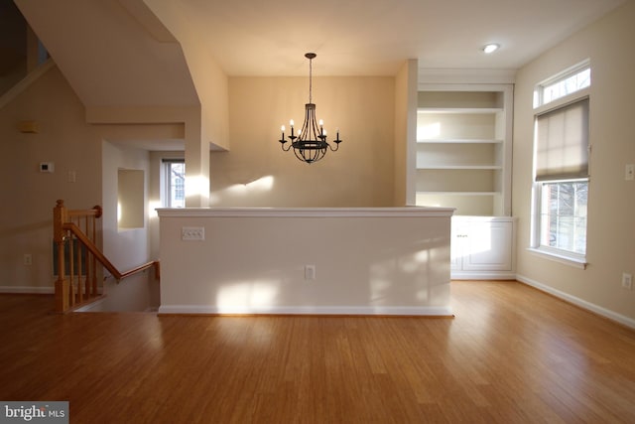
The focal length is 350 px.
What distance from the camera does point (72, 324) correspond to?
10.3ft

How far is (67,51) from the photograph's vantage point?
3488mm

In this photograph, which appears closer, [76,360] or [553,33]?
[76,360]

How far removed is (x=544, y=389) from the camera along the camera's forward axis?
2.07 metres

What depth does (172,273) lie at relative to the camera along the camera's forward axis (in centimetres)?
331

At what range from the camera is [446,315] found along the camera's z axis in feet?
10.8

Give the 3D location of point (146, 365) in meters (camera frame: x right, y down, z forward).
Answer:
(-1.13, 1.01, 2.33)

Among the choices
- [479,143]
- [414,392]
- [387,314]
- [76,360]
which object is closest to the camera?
[414,392]

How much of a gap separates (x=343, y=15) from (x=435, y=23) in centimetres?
96

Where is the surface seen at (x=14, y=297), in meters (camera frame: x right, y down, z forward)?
(-3.48, 0.98, 4.05)

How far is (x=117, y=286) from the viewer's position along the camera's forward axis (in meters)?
4.52

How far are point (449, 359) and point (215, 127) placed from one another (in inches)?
148

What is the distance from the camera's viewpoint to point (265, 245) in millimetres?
3281

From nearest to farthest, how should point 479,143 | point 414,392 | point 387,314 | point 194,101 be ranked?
1. point 414,392
2. point 387,314
3. point 194,101
4. point 479,143

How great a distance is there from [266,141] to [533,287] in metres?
4.09

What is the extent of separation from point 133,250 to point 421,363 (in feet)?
14.0

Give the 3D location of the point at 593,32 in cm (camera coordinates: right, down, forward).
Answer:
(276, -179, 353)

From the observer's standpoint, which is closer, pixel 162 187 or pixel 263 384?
pixel 263 384

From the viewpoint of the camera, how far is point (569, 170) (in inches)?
152

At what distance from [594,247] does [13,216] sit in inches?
254

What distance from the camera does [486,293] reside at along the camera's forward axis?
4191mm

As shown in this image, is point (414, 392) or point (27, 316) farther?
point (27, 316)

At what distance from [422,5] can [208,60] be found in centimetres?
251
